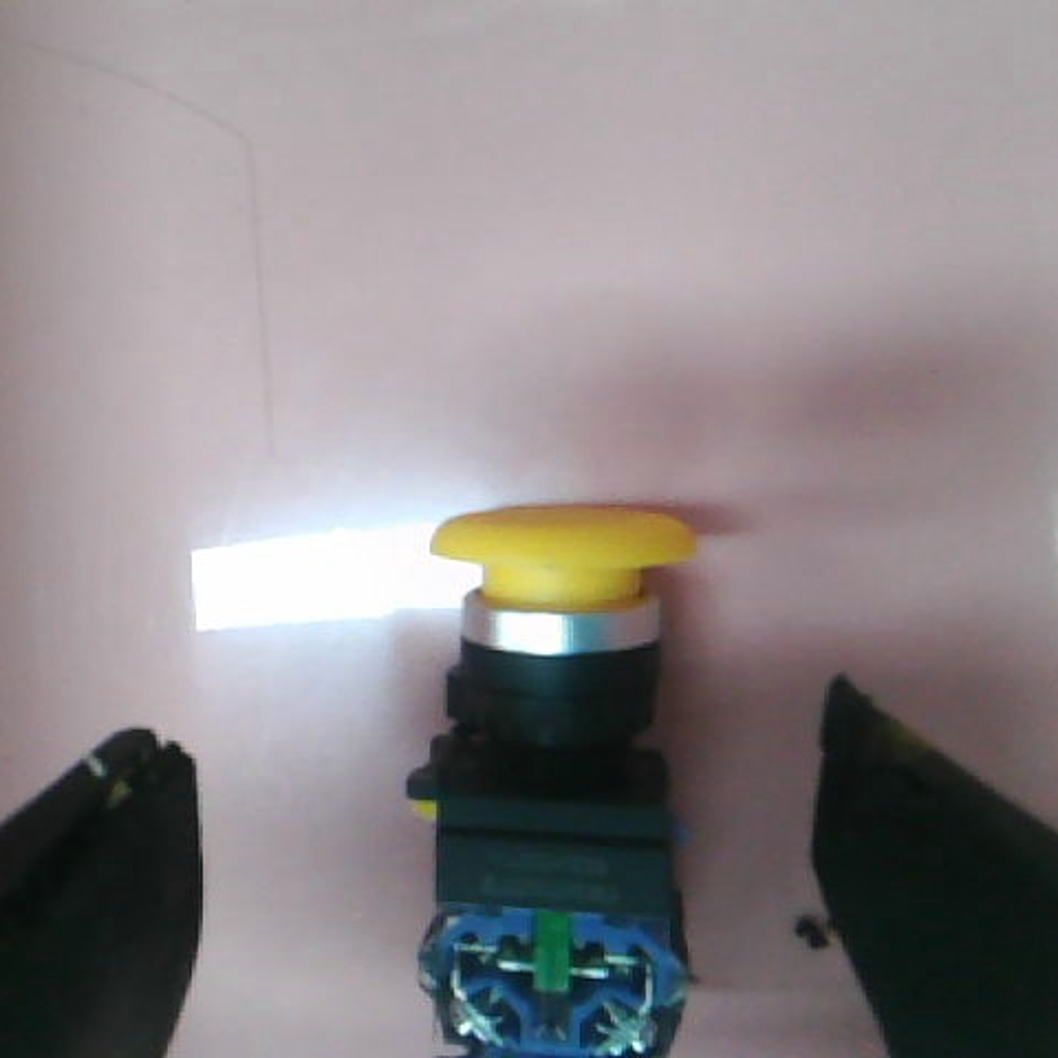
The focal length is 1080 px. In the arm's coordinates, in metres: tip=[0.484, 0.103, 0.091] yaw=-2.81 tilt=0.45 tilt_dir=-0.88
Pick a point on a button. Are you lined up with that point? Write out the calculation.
Button: at (552, 772)
Where the gripper would land: (547, 745)
Offset right in the image ≈ 0.001 m
Offset up in the image ≈ -0.004 m
Image right, in the arm's axes = (cos(yaw), sin(yaw)) = (cos(-2.81), sin(-2.81)) = (-0.946, -0.326)
Image up, in the arm's axes = (-sin(yaw), cos(yaw)) = (0.326, -0.946)
Move = offset right × image right + offset up × image up = 0.001 × (-0.946, -0.326) + (-0.004) × (0.326, -0.946) = (-0.002, 0.003) m
New position = tip + move = (0.484, 0.103) + (-0.002, 0.003) = (0.482, 0.106) m
Length of the move = √((-0.002)² + 0.003²) = 0.004 m
Lined up (within 0.02 m)? 0.004 < 0.02, so yes
